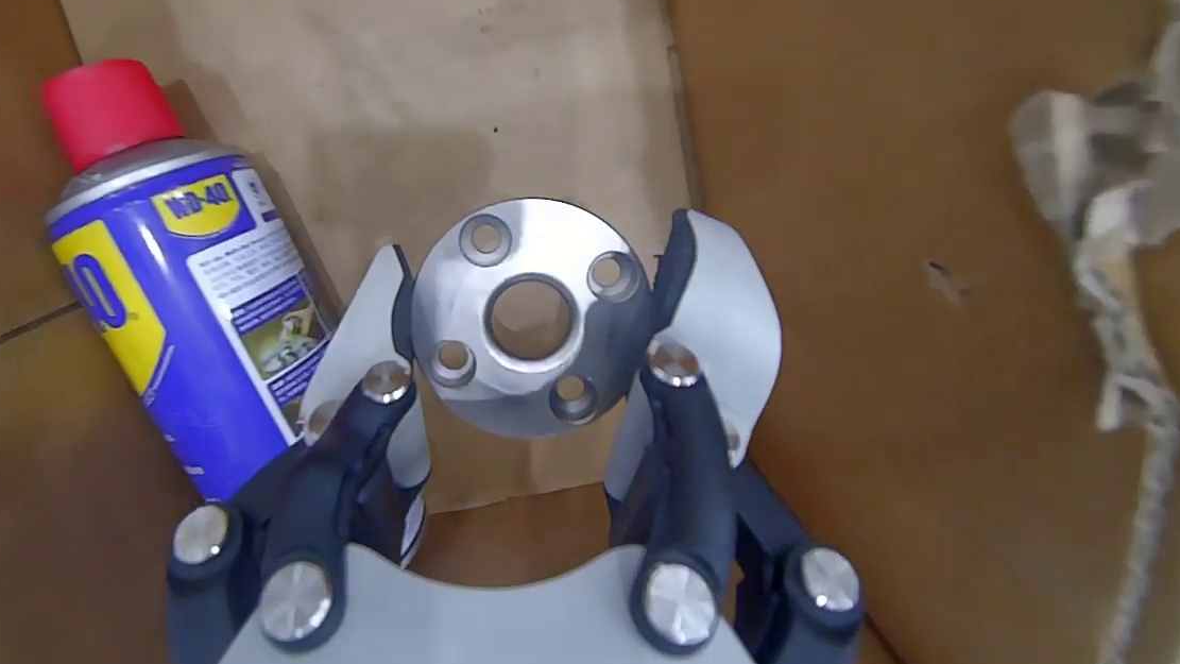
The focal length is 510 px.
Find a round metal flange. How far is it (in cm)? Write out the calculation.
Location: (549, 242)
Opposite edges: (531, 199), (531, 437)
Size in pixels = 437 − 199 = 238 px
Actual size ≈ 5.2 cm
Depth = focal length × actual size ÷ size in pixels = 510 × 5.2 ÷ 238 = 11.1 cm
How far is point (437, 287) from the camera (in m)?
0.111
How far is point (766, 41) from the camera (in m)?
0.129
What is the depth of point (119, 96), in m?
0.147
